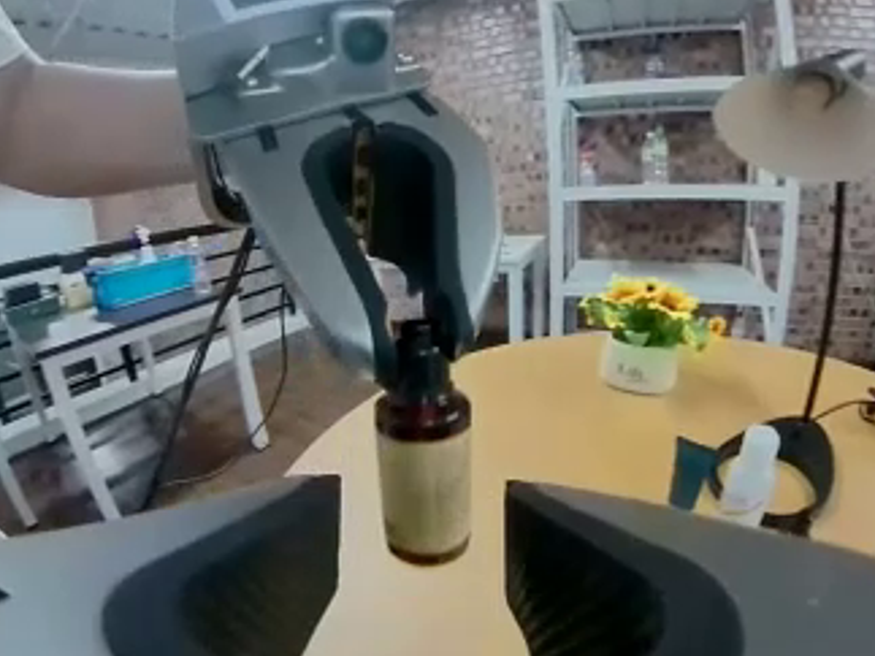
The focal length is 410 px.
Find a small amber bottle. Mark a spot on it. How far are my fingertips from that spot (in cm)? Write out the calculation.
Where the fingertips would meet: pixel (404, 468), depth ≈ 10.7 cm
Small amber bottle: pixel (423, 410), depth ≈ 10.3 cm
Forward = object depth - fingertip depth = 10.3 - 10.7 = -0.4 cm
Right of the fingertips ≈ 0.5 cm
Down from the fingertips ≈ -1.8 cm
Straight-line distance = √(forward² + right² + down²) = √((-0.4)² + 0.5² + (-1.8)²) = 1.9 cm
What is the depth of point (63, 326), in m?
1.22
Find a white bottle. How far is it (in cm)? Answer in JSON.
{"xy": [749, 489], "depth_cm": 25.3}
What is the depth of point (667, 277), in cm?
177.0
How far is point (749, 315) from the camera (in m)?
1.88
